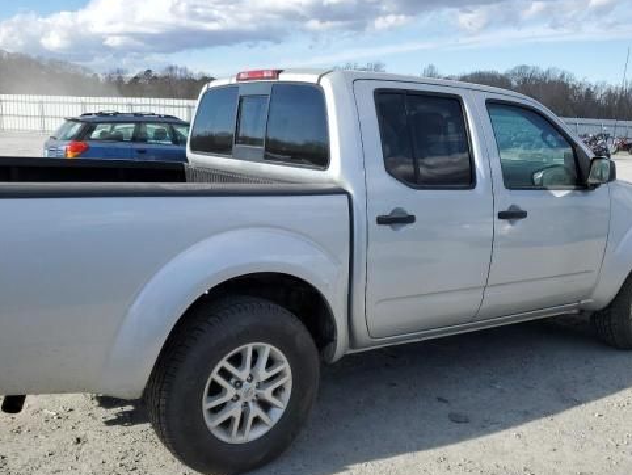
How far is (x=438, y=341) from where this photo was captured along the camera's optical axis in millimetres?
5352

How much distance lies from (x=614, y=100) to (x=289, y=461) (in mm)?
78807

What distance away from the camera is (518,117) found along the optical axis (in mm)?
4429

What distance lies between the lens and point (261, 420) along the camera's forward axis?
3308 millimetres

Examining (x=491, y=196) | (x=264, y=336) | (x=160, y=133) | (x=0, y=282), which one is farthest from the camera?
(x=160, y=133)

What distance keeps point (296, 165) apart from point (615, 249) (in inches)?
98.0

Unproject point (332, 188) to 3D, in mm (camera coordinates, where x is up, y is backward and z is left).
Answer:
(249, -3491, -82)

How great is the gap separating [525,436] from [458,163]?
5.21 feet

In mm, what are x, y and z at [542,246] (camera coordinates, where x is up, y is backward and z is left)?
(-56, -4384, -1429)

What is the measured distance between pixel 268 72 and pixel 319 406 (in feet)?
6.72

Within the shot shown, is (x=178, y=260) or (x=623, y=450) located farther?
(x=623, y=450)

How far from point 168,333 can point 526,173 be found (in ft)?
8.36

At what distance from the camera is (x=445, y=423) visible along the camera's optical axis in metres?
3.96

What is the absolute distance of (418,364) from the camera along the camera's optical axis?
4.87 metres

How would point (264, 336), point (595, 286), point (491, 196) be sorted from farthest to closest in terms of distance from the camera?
point (595, 286), point (491, 196), point (264, 336)

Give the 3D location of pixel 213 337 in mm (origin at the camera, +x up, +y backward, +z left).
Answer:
(-453, -3056, 465)

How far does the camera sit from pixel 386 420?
3958mm

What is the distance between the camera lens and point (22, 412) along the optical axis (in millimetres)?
3768

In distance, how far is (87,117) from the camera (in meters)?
13.3

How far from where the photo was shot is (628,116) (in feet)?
243

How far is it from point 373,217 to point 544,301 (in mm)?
1692

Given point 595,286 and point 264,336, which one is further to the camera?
point 595,286
